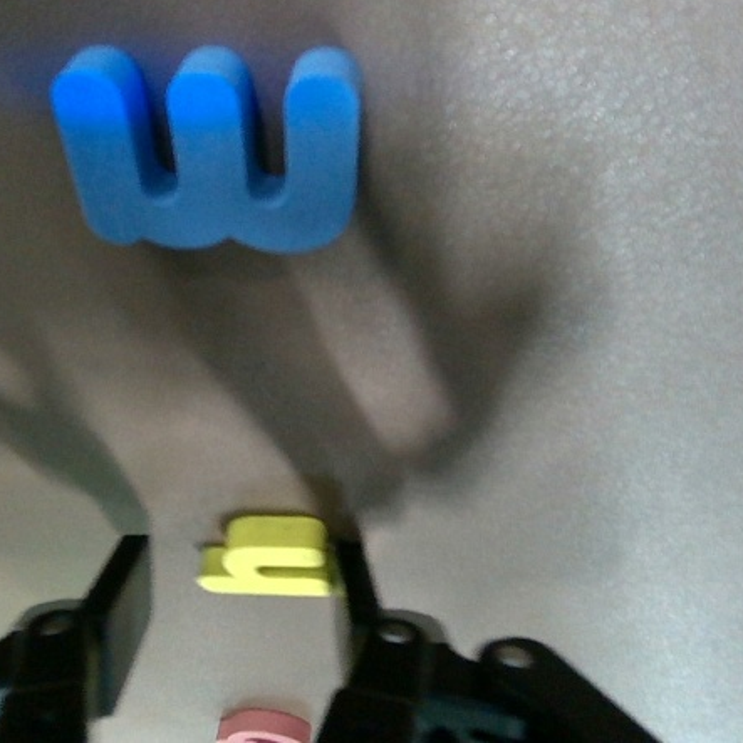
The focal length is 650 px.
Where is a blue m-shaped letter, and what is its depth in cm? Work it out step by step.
Location: (217, 197)
Endpoints: (65, 147), (358, 151)
Apparent size = sqrt((358 - 65)**2 + (151 - 147)**2) = 293 px
Real size ~ 3.6 cm
Distance from the camera = focal length * real size / apparent size = 650 * 3.6 / 293 = 8.0 cm
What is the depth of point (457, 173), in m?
0.08
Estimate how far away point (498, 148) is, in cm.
8.1
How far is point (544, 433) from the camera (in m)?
0.12
